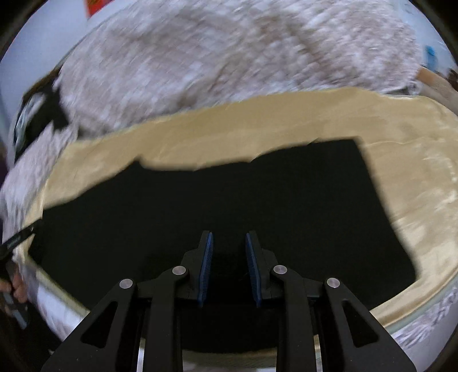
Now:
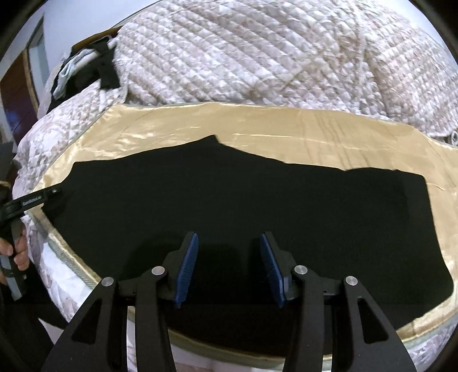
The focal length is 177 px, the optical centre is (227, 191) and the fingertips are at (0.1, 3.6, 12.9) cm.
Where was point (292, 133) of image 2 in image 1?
[213, 133]
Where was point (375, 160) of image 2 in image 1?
[304, 136]
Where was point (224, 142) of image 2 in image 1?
[150, 161]
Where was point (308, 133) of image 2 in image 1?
[230, 128]
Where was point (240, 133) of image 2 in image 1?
[164, 148]
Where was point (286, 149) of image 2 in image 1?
[203, 152]
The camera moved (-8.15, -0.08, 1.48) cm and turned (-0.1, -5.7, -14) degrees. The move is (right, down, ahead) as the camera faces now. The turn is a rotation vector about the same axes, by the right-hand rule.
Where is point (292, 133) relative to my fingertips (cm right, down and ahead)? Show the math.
Same point in image 1: (213, 133)
Lens distortion: too large to triangulate
Depth by eye ≈ 27.8 cm
Right of the camera ≈ 11.2 cm
Down from the camera ≈ -10.0 cm
From the fingertips = (right, down, depth) − fingertips = (11.2, -10.0, 27.8) − (0.1, 3.6, 12.9) = (11.1, -13.6, 14.9) cm
Between the fingers? no
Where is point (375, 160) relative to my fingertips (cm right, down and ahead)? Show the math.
Same point in image 1: (304, 136)
Lens distortion: too large to triangulate
Depth by eye ≈ 20.3 cm
Right of the camera ≈ 23.4 cm
Down from the camera ≈ -4.9 cm
From the fingertips = (right, down, depth) − fingertips = (23.4, -4.9, 20.3) − (0.1, 3.6, 12.9) = (23.3, -8.5, 7.4) cm
Between the fingers? no
